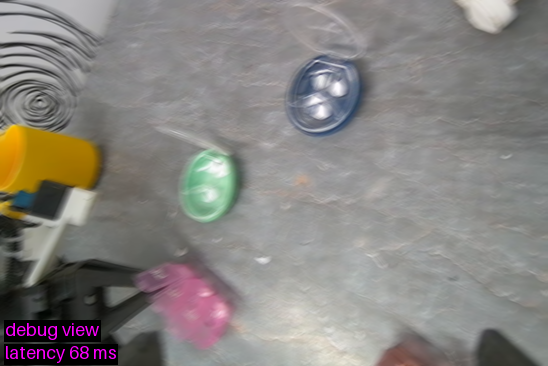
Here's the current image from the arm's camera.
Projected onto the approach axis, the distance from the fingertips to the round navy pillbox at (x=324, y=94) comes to 24.0 centimetres.
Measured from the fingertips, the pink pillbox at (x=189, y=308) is 28.5 centimetres away.
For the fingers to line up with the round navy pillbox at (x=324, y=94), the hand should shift 0.3 centimetres to the right.
